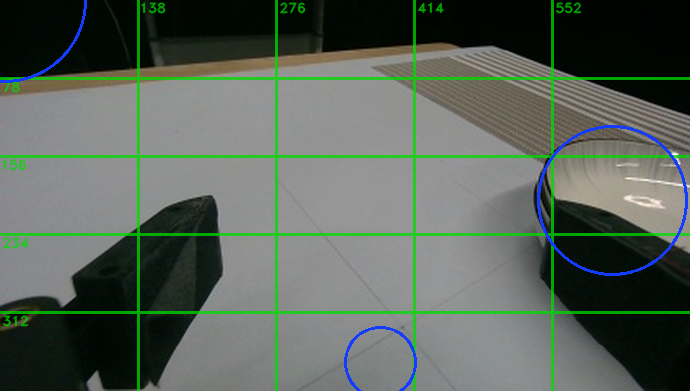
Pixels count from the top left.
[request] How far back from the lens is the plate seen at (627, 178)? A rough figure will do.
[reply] roughly 10 inches
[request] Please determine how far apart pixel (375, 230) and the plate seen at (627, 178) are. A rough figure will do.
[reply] roughly 8 inches
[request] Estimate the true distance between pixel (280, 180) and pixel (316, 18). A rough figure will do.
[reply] roughly 63 inches
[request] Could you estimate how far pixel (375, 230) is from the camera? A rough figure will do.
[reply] roughly 9 inches
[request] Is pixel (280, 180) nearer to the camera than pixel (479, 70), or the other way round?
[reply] pixel (280, 180)
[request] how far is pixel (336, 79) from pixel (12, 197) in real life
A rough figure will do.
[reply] roughly 12 inches
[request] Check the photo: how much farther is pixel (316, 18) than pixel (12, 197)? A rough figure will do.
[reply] roughly 56 inches
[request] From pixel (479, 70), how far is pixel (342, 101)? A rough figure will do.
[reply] roughly 10 inches
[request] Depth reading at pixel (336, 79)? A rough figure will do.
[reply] roughly 17 inches
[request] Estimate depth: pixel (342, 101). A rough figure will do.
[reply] roughly 15 inches
